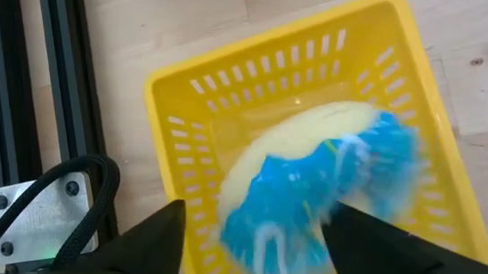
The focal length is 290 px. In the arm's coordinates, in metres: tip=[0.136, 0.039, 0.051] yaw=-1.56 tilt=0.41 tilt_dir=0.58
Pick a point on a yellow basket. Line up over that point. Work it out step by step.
Yellow basket: at (348, 52)
Going straight down, the gripper lands at: (251, 209)
Gap right in the picture ~ 0.044 m
Gap up in the picture ~ 0.073 m
Picture right, in the arm's axes = (cos(yaw), sin(yaw)) = (cos(-1.56), sin(-1.56)) = (0.011, -1.000)
Picture up, in the arm's axes = (-sin(yaw), cos(yaw)) = (1.000, 0.011)
Move = gap right * picture right + gap up * picture up = 0.044 * (0.011, -1.000) + 0.073 * (1.000, 0.011) = (0.073, -0.043) m
Target = tip + move = (0.136, 0.039) + (0.073, -0.043) = (0.209, -0.004) m
Distance to move = sqrt(0.073**2 + (-0.043)**2) = 0.085 m
Lined up before moving (within 0.02 m)? 0.085 >= 0.02, so no
